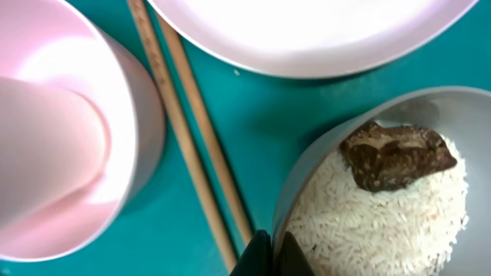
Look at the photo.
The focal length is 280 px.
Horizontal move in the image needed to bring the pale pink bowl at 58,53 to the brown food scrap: right.
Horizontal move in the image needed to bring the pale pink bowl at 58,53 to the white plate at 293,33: right.
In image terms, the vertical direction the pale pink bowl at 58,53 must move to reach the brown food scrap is down.
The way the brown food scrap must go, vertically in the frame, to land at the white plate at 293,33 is up.
